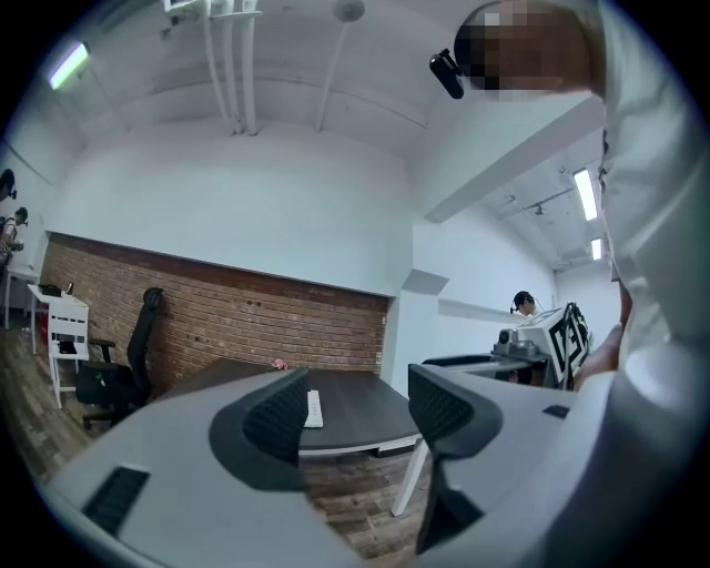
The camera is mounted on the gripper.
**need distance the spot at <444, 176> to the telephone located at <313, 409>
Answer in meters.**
1.747 meters.

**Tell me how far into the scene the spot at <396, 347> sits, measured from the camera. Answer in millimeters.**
1248 millimeters.

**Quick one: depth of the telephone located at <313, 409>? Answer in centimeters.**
59.4 centimeters.

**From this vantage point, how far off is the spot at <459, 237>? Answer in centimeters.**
174.7 centimeters.

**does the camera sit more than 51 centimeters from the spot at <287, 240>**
Yes.

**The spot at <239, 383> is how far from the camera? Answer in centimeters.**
6.1 centimeters.

